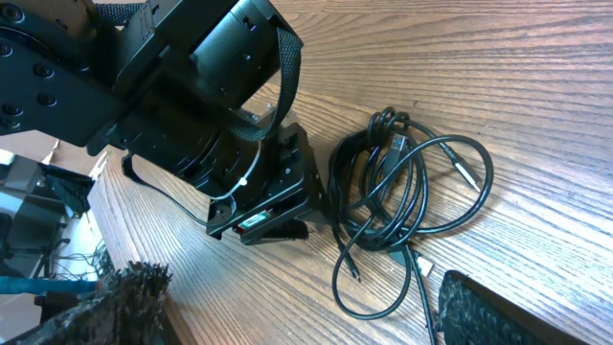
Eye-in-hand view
The image puts pixel (586, 99) at a depth of 0.224 metres.
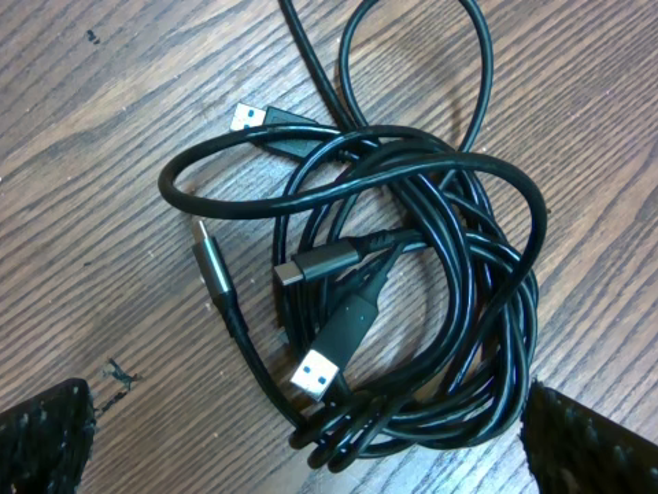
The image puts pixel (614, 275) at a depth of 0.197 metres.
